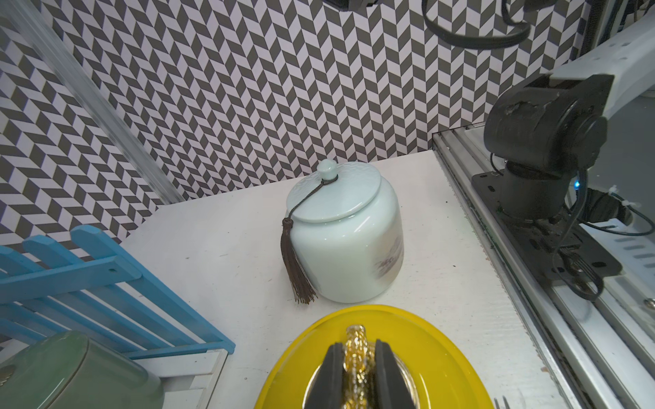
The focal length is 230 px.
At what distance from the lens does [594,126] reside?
0.586ft

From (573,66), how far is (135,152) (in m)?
0.823

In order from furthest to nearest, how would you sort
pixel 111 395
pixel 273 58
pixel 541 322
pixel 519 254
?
1. pixel 273 58
2. pixel 519 254
3. pixel 541 322
4. pixel 111 395

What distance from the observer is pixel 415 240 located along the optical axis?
30.7 centimetres

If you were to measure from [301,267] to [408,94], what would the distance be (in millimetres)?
426

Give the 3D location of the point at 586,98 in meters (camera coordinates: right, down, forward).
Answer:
(0.186, -0.086, 0.176)

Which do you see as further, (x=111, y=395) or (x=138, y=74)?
(x=138, y=74)

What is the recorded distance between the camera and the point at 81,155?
0.476 meters

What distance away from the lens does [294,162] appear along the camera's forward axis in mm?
600

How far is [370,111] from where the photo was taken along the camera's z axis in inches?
20.21

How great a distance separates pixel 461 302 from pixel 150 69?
2.302 ft

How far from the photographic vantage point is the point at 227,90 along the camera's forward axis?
50.3cm

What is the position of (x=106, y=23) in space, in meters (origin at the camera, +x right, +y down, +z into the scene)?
(-0.461, -0.352, 0.445)

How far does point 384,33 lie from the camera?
0.430m

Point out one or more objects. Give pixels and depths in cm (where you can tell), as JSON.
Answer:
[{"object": "yellow tea canister", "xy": [425, 339]}, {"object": "pale blue-white canister", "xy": [347, 233], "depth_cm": 19.9}]

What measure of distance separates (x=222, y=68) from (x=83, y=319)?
46.2 cm

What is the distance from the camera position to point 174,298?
0.196 metres

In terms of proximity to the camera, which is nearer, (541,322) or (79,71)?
(541,322)
